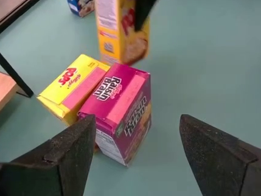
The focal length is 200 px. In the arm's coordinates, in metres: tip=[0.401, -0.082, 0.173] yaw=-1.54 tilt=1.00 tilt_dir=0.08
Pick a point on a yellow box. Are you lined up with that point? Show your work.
Yellow box: at (73, 86)
Spot straight below the gripper: (138, 187)
Error right in the image ~ -0.062 m
Error up in the image ~ 0.071 m
Image right, in the arm's axes = (cos(yaw), sin(yaw)) = (cos(-1.54), sin(-1.54)) = (0.031, -1.000)
Image up, in the arm's axes = (-sin(yaw), cos(yaw)) = (1.000, 0.031)
Move = error right * image right + error up * image up = -0.062 * (0.031, -1.000) + 0.071 * (1.000, 0.031) = (0.069, 0.064) m
New position = tip + move = (0.401, -0.082) + (0.069, 0.064) = (0.470, -0.018) m
Distance to move = sqrt(0.069**2 + 0.064**2) = 0.094 m
Lined up (within 0.02 m)? 0.094 >= 0.02, so no
